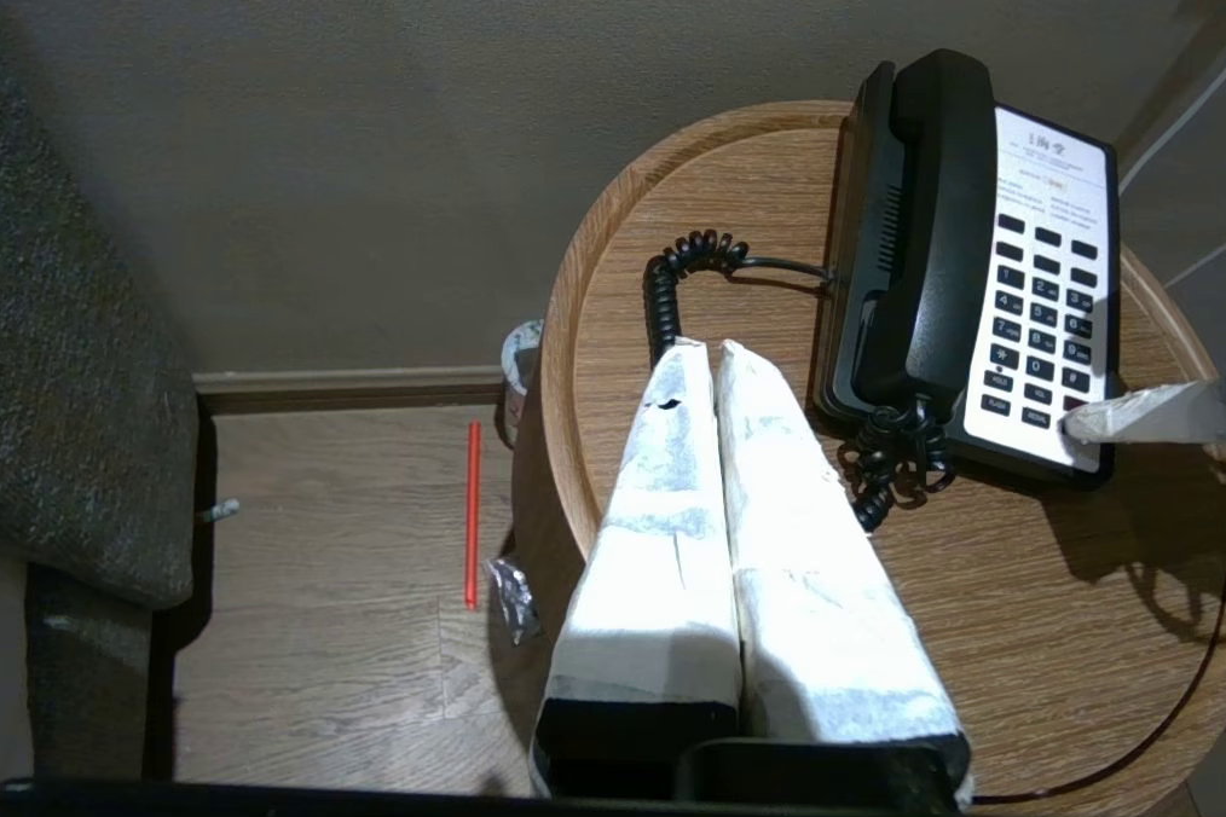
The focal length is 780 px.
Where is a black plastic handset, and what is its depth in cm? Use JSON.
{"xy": [918, 340], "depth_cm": 33.9}
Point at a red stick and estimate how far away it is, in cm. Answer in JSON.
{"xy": [472, 503], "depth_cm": 96.9}
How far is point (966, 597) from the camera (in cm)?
36.9
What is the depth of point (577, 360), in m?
0.367
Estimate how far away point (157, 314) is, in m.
0.743
